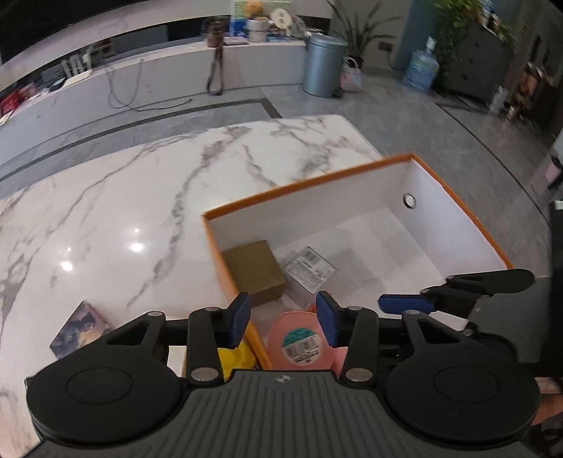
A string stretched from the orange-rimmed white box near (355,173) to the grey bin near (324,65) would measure 1424 millimetres.
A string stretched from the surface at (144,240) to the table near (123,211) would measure 75 millimetres.
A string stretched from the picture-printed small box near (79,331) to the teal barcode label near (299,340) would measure 254 millimetres.
